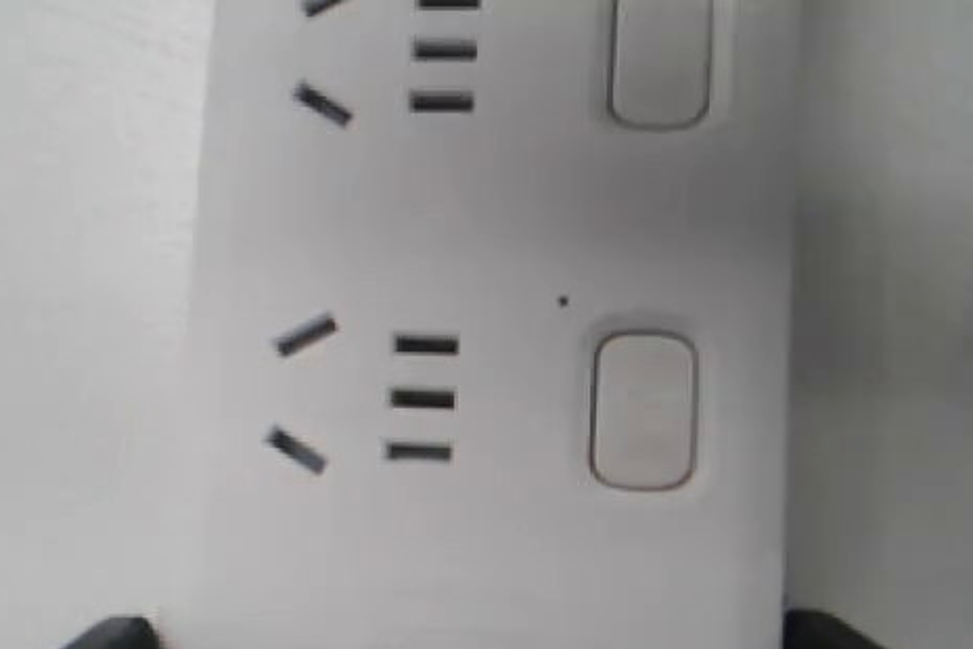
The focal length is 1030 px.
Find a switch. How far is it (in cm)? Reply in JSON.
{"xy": [662, 36], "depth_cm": 12.0}
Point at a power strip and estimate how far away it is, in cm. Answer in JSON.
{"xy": [471, 618], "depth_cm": 11.1}
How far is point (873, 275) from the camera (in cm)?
14.0
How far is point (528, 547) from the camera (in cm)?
11.2
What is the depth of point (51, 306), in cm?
15.1
